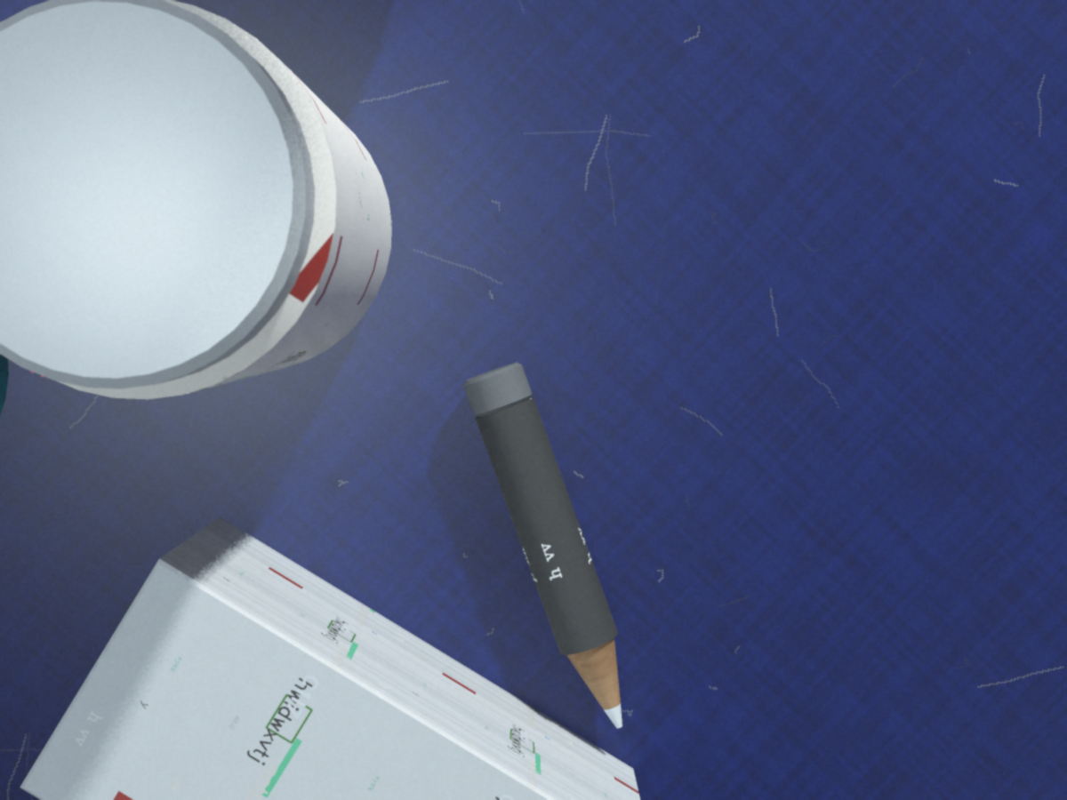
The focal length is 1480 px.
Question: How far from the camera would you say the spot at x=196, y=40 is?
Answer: Roughly 25.6 centimetres.

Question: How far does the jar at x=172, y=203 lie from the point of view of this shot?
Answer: Roughly 25.8 centimetres.

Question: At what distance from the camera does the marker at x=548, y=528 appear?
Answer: Roughly 38.7 centimetres.

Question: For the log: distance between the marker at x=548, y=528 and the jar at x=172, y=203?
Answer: Roughly 16.1 centimetres.

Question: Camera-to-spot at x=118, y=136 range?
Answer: Roughly 25.7 centimetres.

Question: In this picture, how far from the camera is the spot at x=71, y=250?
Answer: Roughly 25.8 centimetres.

